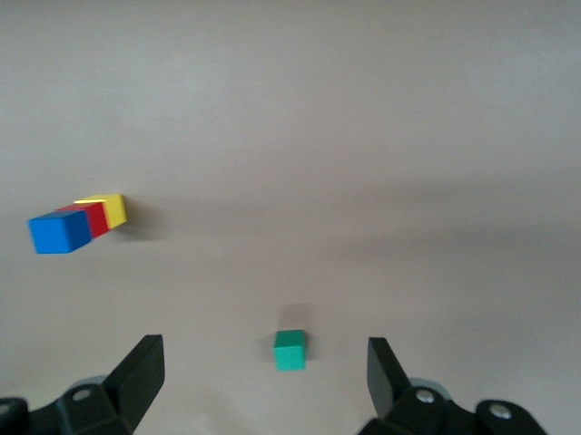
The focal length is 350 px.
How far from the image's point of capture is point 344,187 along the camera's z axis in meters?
0.56

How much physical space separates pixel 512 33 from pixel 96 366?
3.005 feet

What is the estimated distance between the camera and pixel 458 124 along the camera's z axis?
1.731ft

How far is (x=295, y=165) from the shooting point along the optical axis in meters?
0.56

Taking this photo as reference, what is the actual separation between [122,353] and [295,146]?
522 mm

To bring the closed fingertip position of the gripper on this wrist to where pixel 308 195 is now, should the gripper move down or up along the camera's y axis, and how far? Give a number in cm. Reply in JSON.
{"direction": "up", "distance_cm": 9.8}

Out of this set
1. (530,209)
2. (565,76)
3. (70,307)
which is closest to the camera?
(565,76)

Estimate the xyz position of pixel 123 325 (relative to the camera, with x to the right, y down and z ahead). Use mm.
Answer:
(-322, 203, 662)

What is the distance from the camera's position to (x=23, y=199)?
607 mm

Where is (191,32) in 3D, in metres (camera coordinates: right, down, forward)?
(-0.151, -0.279, 0.519)

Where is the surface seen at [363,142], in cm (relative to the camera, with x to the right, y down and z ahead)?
(11.0, -11.8, 54.4)

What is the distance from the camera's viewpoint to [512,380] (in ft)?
2.09

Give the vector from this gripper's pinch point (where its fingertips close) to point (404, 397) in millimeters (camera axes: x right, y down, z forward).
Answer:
(45, -5, -56)

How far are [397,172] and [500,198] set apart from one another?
170mm

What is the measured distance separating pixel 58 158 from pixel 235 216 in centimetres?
31.2

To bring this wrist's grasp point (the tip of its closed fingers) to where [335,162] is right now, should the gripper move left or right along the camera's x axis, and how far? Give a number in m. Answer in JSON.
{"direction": "right", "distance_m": 0.078}

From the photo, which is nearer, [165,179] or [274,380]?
[165,179]

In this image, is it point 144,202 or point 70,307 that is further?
point 70,307

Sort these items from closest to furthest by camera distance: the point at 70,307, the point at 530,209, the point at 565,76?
the point at 565,76, the point at 530,209, the point at 70,307

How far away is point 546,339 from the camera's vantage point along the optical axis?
24.04 inches

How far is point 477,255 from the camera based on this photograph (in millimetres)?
579

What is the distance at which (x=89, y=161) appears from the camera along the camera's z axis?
0.58 metres

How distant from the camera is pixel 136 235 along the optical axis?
2.003 ft

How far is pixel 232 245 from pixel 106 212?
0.20 m

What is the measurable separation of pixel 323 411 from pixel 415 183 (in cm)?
47.3

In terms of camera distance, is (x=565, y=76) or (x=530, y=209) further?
(x=530, y=209)

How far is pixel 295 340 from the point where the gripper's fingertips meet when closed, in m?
0.47
